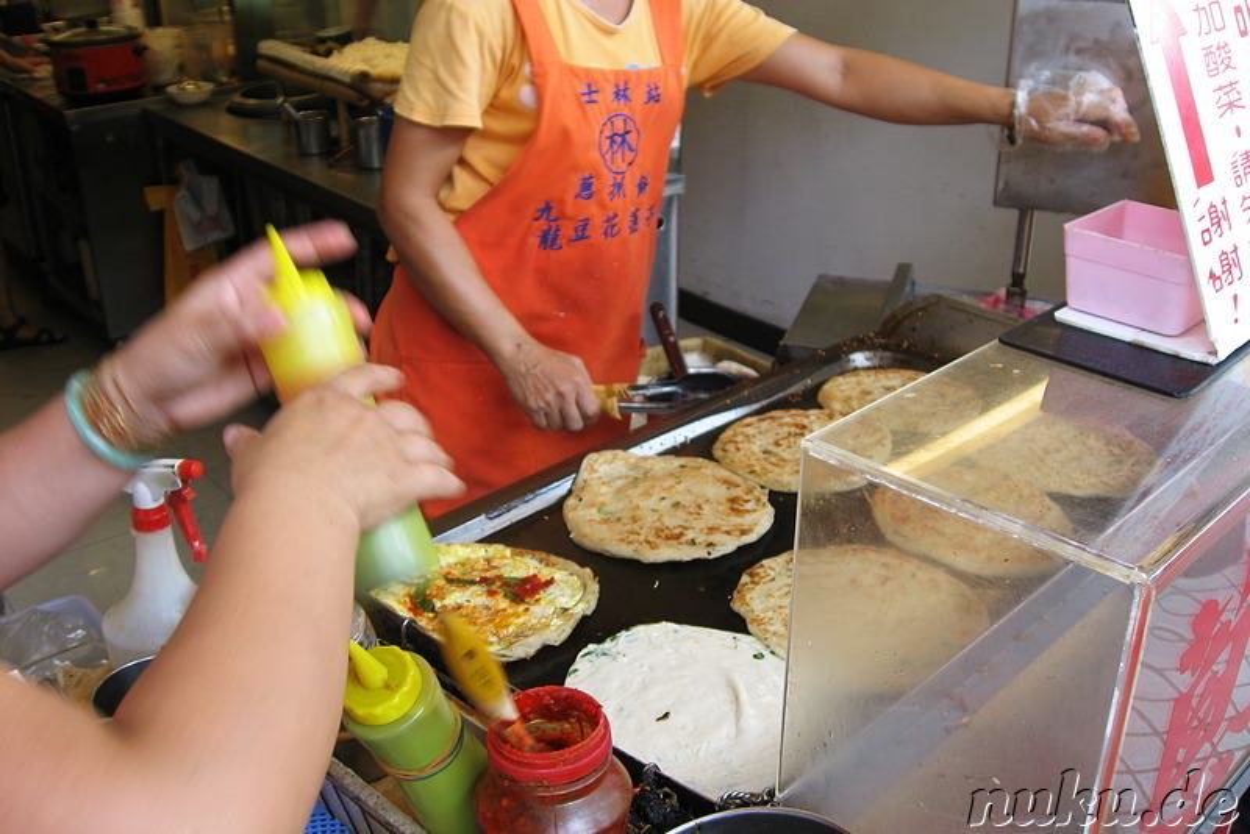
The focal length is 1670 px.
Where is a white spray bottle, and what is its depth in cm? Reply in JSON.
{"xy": [155, 561], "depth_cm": 139.7}
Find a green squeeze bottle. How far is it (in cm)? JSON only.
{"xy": [321, 361], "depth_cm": 110.6}
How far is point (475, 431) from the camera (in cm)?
199.8
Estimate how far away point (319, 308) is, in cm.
111.5
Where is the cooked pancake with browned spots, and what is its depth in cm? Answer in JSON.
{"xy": [663, 508], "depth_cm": 176.1}
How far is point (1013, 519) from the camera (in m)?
1.125
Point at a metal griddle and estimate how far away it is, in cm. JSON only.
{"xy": [624, 575], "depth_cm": 167.9}
